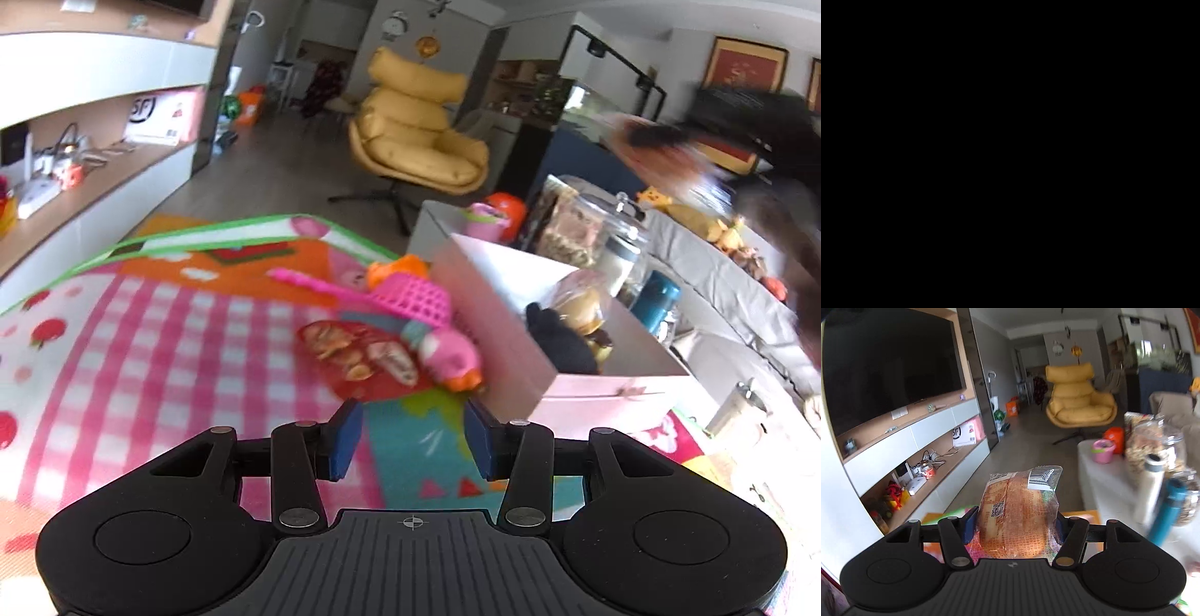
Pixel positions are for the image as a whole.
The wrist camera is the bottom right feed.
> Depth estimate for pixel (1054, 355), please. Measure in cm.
459.2
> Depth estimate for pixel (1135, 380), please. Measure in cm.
151.5
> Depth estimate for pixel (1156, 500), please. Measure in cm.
40.3
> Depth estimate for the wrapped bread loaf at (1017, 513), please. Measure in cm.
11.3
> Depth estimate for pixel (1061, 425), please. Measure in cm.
171.1
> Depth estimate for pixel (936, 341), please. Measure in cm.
135.4
